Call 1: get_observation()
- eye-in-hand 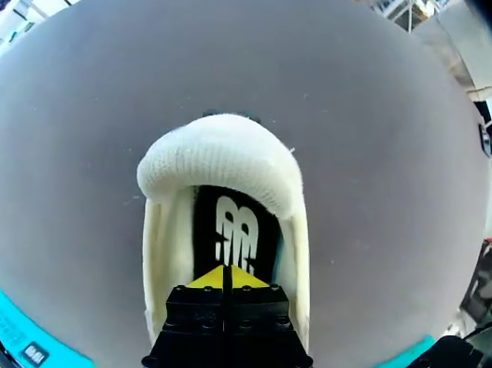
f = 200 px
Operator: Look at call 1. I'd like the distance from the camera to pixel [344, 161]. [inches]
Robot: About 6.7 in
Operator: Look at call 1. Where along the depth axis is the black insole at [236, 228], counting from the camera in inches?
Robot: About 4.6 in
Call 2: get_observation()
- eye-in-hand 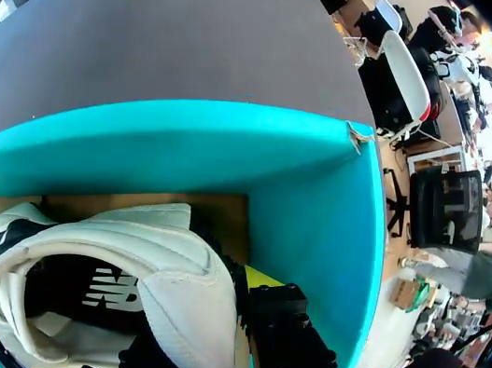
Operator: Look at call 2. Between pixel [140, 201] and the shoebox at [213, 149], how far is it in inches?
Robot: About 5.2 in
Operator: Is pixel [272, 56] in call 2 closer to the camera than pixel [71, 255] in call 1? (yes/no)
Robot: No
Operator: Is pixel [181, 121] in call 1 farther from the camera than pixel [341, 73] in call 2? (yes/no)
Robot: No
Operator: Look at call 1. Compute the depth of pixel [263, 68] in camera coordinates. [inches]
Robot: About 6.4 in
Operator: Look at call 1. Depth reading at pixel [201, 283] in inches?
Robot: About 3.4 in
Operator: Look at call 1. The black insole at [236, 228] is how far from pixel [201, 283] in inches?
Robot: About 1.6 in
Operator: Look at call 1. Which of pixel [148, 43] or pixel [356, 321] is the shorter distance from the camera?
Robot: Pixel [148, 43]
